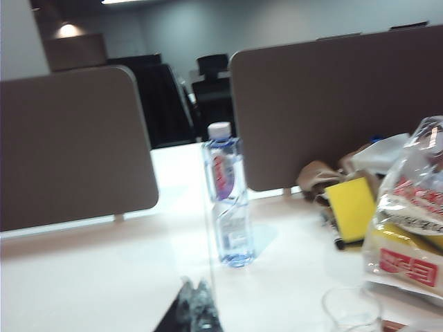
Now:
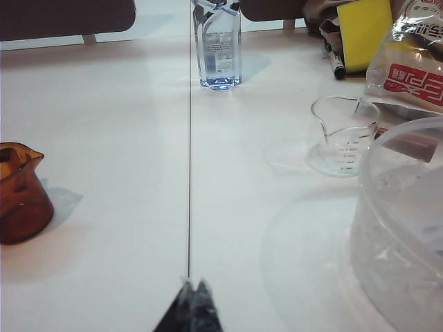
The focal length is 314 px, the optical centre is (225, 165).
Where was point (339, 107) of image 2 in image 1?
[345, 282]
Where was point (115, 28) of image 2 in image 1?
[143, 206]
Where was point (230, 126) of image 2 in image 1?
[251, 310]
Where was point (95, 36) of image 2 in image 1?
[124, 215]
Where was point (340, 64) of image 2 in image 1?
[338, 236]
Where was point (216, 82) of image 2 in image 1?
[233, 259]
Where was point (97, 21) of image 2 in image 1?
[126, 204]
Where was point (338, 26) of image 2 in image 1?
[328, 200]
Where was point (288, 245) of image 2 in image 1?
out of view
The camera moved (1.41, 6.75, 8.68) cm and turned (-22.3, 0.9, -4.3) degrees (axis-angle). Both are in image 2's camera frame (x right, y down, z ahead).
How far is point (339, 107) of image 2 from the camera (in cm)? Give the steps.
Match in image 1: (345, 282)
Lens distortion: small
With the camera's turn undone = (345, 282) rotated by (22.3, -0.9, 4.3) degrees = (328, 162)
Shift in y = 162 − 107 = 55 px
Pixels from centre = 162 − 165 = -3 px
Depth = (focal length × move down − pixels from centre × move ahead) / shift = (314 × 6.75 − (-3) × 8.68) / 55 = (2119.5 − (-26.04)) / 55 = 2145.54 / 55 = 39.0 cm
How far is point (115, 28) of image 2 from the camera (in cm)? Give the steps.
Match in image 1: (143, 206)
Lens distortion: small
With the camera's turn undone = (143, 206) rotated by (22.3, -0.9, 4.3) degrees = (137, 75)
Shift in y = 75 − 28 = 47 px
Pixels from centre = 75 − 165 = -90 px
Depth = (focal length × move down − pixels from centre × move ahead) / shift = (314 × 6.75 − (-90) × 8.68) / 47 = (2119.5 − (-781.2)) / 47 = 2900.7 / 47 = 61.7 cm
